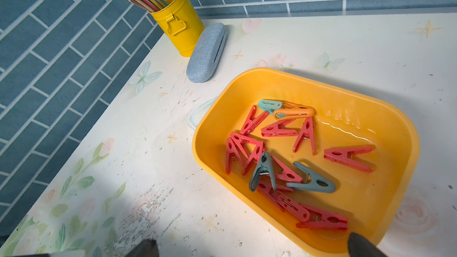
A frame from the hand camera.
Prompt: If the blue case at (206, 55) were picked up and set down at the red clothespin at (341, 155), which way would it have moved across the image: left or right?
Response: right

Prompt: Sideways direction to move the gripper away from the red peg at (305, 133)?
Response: left

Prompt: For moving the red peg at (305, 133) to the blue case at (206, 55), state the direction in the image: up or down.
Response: up

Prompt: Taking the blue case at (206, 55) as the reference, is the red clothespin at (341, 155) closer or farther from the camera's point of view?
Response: closer

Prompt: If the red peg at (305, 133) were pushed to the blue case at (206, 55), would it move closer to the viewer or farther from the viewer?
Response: farther

